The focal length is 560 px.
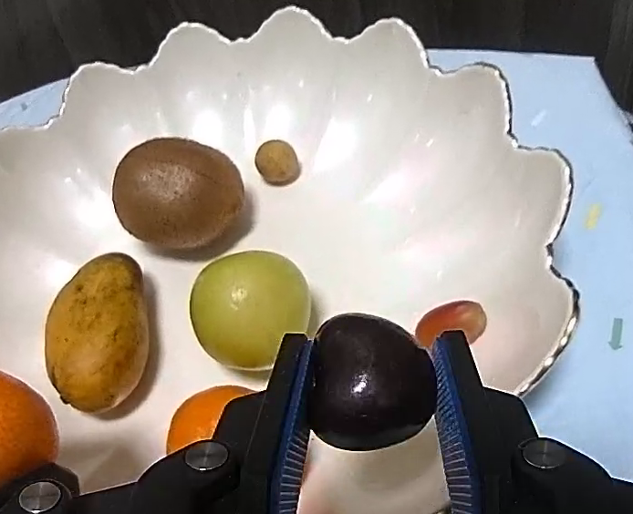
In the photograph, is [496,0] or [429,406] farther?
[496,0]

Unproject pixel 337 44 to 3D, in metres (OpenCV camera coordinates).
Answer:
(0.010, -0.111, 0.279)

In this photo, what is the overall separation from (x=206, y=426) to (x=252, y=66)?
7.91 inches

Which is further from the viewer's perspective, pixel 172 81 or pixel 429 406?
pixel 172 81

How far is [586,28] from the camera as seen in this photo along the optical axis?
1.119 feet

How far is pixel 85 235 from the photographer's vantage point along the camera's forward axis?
288 mm

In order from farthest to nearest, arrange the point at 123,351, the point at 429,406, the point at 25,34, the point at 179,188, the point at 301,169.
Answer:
the point at 25,34, the point at 301,169, the point at 179,188, the point at 123,351, the point at 429,406

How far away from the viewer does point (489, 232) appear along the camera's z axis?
0.717 feet

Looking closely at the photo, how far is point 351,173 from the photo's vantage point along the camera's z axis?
0.929 feet

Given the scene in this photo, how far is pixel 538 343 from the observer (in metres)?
0.16

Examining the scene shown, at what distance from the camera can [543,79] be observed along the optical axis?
0.31m

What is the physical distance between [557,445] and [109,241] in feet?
0.86

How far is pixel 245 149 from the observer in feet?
1.00

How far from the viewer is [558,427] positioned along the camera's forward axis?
194 millimetres

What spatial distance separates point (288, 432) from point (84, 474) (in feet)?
0.52

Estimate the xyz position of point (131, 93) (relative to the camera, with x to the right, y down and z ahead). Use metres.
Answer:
(-0.106, -0.090, 0.297)

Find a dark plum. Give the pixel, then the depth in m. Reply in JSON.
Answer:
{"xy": [368, 380], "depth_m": 0.105}

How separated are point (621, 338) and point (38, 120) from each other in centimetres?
41.0
